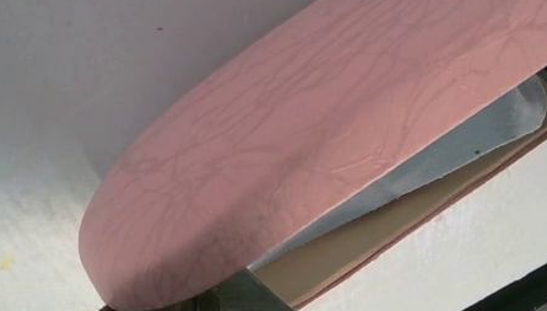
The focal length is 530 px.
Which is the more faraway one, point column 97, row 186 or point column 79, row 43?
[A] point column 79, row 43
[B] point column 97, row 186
[B]

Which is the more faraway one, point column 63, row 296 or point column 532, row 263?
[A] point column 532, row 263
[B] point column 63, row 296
[A]

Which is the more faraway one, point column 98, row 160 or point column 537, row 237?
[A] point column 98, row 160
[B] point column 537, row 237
[B]

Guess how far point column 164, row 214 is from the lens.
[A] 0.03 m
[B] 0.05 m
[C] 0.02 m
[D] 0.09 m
[D]

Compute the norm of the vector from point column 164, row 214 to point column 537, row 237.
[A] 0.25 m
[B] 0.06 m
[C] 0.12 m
[A]

